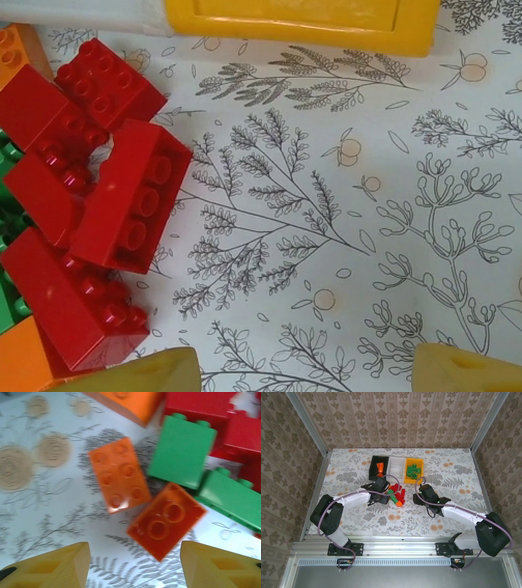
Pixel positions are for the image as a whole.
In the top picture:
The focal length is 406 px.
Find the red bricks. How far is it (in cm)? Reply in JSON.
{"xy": [122, 211], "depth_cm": 16.7}
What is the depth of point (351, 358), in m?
0.16
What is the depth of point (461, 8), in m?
0.20
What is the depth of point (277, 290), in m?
0.18
